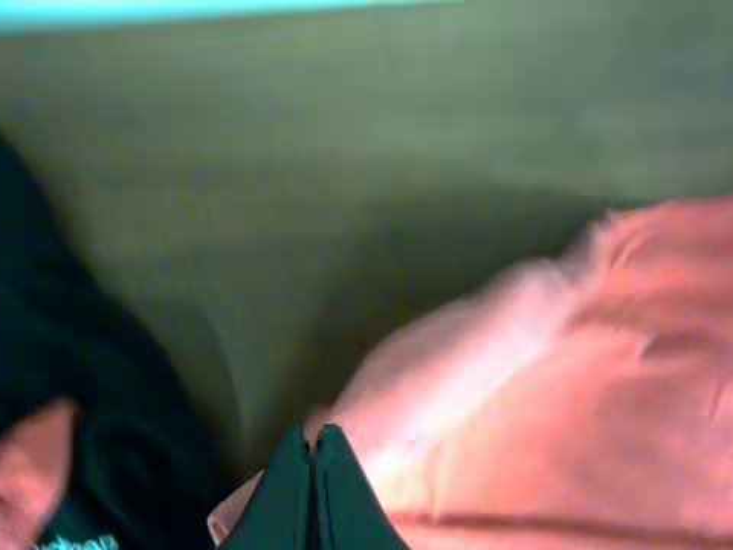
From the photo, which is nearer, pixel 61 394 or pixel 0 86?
pixel 61 394

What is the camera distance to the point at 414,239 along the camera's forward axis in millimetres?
309

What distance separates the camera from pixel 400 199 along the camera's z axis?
30.9 centimetres

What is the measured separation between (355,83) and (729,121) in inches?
9.72

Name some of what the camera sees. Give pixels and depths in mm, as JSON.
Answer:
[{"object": "orange cloth", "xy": [593, 353], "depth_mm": 321}]

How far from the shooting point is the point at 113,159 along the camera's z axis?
0.932 feet

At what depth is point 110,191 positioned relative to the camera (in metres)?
0.283

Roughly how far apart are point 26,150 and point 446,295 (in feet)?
0.881

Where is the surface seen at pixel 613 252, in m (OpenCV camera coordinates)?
(0.154, -0.014, 0.326)

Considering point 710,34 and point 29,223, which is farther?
point 710,34

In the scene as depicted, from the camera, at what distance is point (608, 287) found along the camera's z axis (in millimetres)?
326

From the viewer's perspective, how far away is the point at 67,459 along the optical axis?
243 millimetres

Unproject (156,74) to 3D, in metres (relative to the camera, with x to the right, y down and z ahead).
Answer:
(-0.128, -0.123, 0.290)

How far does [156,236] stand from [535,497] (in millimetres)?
279

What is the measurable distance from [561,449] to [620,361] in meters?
0.067

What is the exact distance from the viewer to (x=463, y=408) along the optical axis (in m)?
0.295

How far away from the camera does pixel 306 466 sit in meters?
0.075

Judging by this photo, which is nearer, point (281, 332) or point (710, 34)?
point (281, 332)
